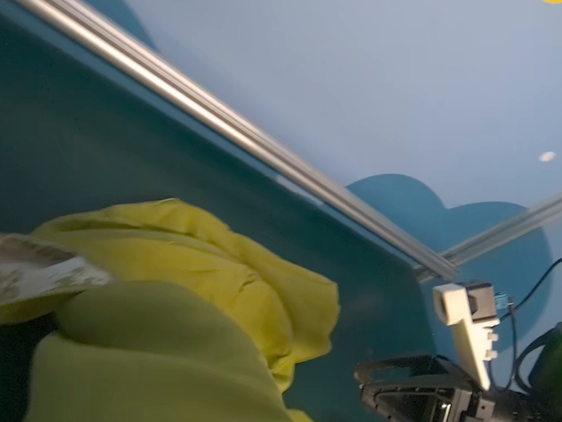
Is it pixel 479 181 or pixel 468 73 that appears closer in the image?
pixel 468 73

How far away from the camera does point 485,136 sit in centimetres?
65.9

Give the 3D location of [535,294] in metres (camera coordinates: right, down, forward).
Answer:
(0.572, 0.175, 0.773)

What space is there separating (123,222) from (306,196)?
1.382 feet

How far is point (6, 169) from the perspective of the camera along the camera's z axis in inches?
16.07

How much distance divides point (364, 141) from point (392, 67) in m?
0.14

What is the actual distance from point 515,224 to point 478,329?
0.65 meters

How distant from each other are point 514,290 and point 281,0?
756mm

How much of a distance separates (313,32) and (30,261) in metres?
0.41

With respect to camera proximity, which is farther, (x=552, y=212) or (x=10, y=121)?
(x=552, y=212)

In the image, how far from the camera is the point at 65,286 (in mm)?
326

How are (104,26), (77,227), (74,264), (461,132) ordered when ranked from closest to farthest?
(74,264)
(77,227)
(104,26)
(461,132)

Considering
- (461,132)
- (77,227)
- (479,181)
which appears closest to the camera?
(77,227)

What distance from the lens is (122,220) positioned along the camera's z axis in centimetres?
42.4

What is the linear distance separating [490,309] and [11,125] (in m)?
0.52

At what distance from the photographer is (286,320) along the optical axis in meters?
0.50

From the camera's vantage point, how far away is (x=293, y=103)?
1.956 feet

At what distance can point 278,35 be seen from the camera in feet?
1.69

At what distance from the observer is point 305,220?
735 mm

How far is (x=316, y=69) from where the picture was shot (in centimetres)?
55.2

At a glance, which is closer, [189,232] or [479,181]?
[189,232]

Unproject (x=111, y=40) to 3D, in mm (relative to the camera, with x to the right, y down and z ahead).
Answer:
(-196, -185, 469)

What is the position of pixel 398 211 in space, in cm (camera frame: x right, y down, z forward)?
(26.6, 0.3, 80.9)
